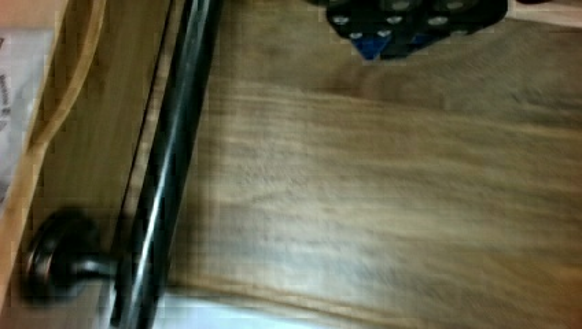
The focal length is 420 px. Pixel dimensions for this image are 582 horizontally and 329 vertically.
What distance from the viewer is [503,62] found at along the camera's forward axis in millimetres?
292

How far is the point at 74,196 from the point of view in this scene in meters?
0.231

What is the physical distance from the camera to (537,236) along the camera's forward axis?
271 mm

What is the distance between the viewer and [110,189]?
0.883 ft

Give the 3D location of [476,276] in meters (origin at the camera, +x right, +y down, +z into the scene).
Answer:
(0.114, 0.074, 0.269)

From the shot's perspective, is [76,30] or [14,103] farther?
[14,103]

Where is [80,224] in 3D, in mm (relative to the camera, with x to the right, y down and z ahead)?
(-114, 34, 223)

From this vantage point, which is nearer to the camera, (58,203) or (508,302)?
(58,203)

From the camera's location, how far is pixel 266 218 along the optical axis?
0.937ft

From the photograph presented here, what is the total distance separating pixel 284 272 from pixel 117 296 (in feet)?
0.344

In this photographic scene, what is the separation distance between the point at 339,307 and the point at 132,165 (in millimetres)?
170

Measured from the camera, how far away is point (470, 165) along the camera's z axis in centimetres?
28.2

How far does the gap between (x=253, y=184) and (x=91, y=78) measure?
11.8cm

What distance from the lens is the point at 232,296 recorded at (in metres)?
0.279

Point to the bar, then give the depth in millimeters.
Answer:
(170, 158), 225 millimeters

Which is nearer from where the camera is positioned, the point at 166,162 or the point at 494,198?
the point at 166,162

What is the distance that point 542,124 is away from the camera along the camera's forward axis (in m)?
0.284

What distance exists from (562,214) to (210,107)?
0.802 ft
